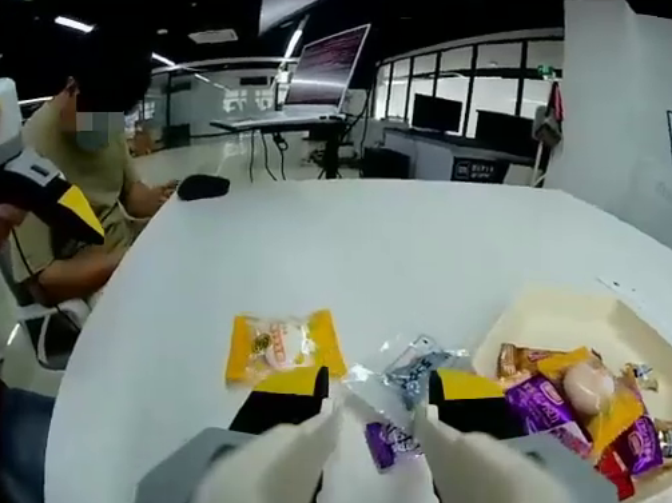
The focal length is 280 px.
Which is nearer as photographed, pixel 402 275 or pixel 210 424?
pixel 210 424

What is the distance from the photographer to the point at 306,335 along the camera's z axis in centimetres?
16.8

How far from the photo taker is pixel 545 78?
2.103m

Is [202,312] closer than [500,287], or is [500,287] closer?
[202,312]

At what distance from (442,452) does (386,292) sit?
17.8 centimetres

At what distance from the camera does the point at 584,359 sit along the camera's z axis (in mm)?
113

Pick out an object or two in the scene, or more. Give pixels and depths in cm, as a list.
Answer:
- snack packets (283, 346): 15.9 cm
- counter (372, 255): 29.8 cm
- purple packet (385, 444): 11.1 cm

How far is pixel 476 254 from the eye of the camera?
1.022ft

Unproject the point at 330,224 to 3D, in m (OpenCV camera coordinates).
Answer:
(-0.007, -0.035, 0.367)

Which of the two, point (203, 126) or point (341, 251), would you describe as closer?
point (341, 251)

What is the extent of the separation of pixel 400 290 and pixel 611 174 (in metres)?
2.362

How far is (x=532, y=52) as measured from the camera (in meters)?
2.127

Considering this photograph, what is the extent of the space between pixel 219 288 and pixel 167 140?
20.113ft

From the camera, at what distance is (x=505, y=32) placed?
7.361 ft

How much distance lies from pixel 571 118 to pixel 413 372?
261.9 centimetres

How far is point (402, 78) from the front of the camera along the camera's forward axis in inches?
182.25

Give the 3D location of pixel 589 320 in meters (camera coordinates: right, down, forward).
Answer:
(0.225, 0.067, 0.171)

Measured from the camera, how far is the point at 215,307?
0.692 ft
